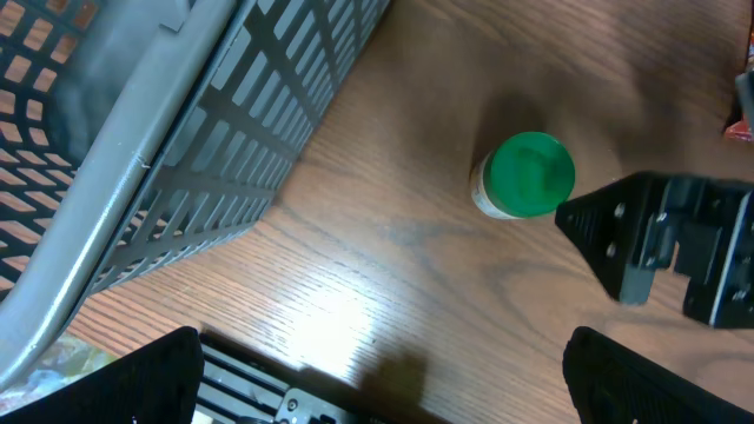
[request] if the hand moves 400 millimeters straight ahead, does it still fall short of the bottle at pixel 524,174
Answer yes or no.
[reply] no
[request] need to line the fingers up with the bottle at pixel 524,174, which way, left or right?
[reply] Easy: right.
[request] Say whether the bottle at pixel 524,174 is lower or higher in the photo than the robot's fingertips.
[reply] The bottle at pixel 524,174 is higher in the photo.
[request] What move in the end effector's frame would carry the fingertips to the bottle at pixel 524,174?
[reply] It's 112 millimeters right, 31 millimeters down and 206 millimeters forward in the gripper's frame.
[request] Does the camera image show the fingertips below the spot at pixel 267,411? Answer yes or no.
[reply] No.
